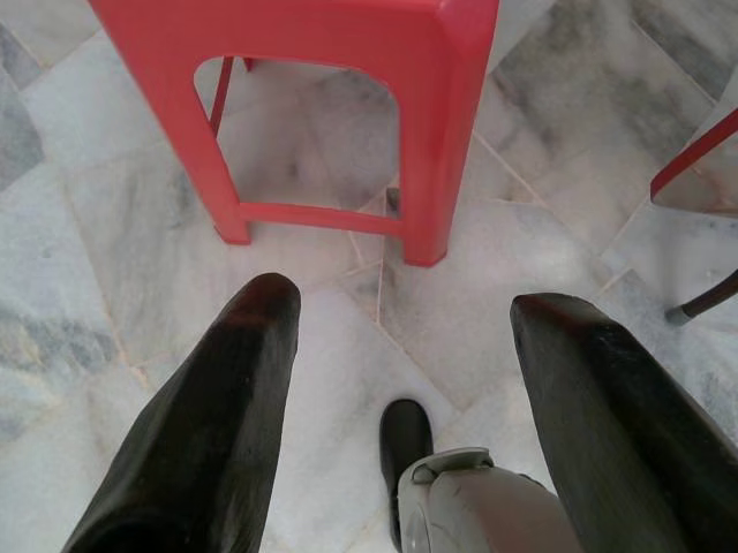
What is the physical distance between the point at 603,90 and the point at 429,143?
0.532 metres

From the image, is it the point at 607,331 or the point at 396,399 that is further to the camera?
the point at 396,399

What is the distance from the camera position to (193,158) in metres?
0.460

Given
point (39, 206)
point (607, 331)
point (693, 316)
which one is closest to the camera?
point (607, 331)

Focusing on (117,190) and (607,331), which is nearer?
(607,331)

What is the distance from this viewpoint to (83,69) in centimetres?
76.5

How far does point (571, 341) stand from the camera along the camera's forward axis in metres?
0.076

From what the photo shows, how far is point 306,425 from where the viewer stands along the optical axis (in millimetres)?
639

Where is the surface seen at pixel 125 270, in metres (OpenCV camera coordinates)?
(-0.366, -0.012, 0.688)

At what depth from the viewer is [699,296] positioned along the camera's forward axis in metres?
0.628

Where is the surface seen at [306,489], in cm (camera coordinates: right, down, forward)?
(-9.0, 28.1, 62.3)

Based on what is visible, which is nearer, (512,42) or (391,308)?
(391,308)

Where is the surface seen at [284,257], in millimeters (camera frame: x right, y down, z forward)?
(-131, -30, 688)

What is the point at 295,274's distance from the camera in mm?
683

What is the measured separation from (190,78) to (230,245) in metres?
0.372

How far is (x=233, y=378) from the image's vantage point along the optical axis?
64mm

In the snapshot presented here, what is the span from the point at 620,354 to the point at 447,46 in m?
0.264

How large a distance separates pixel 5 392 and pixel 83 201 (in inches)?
11.57

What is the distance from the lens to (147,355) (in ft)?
2.174

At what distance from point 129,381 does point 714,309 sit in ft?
2.770

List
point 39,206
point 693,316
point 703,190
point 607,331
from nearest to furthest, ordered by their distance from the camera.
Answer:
1. point 607,331
2. point 703,190
3. point 693,316
4. point 39,206

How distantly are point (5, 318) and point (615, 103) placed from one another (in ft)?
3.233

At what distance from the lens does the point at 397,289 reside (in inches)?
26.68
